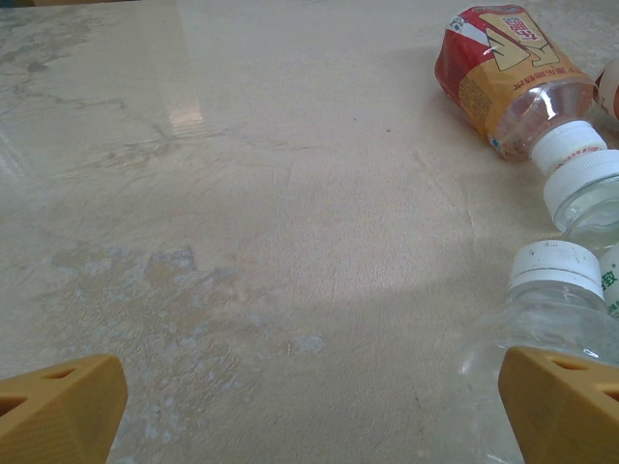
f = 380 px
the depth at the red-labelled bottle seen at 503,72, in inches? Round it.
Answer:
8in from the camera.
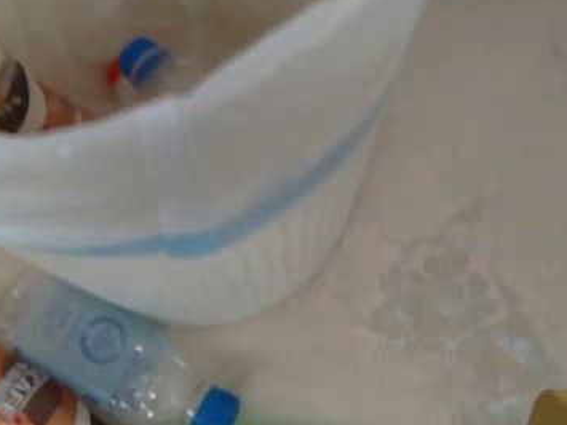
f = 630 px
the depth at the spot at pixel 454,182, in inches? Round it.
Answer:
18in from the camera.
